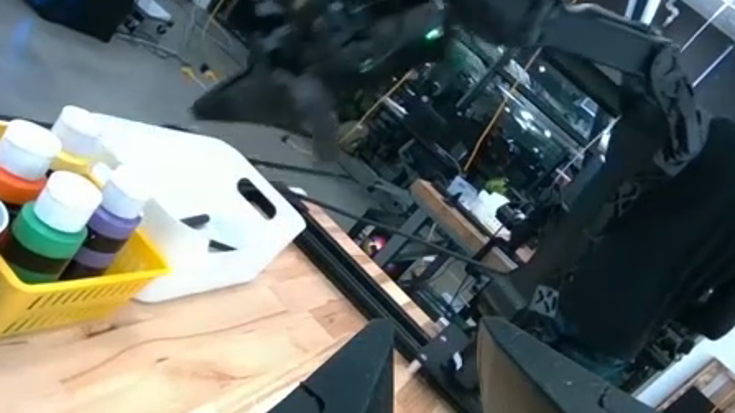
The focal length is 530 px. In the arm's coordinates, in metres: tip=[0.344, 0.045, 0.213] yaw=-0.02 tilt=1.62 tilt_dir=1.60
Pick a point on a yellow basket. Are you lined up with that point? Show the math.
Yellow basket: pixel (9, 306)
Spot straight below the gripper: below the image
Gap right in the image ≈ -0.125 m
Gap up in the image ≈ 0.160 m
Image right, in the arm's axes = (cos(yaw), sin(yaw)) = (cos(-0.02), sin(-0.02)) = (1.000, -0.020)
Image up, in the arm's axes = (-sin(yaw), cos(yaw)) = (0.020, 1.000)
Move = gap right * image right + gap up * image up = -0.125 * (1.000, -0.020) + 0.160 * (0.020, 1.000) = (-0.122, 0.163) m
Goal = tip + move = (0.344, 0.045) + (-0.122, 0.163) = (0.222, 0.208) m
Distance to move = sqrt((-0.122)^2 + 0.163^2) = 0.204 m
Lined up (within 0.02 m)? 0.204 >= 0.02, so no
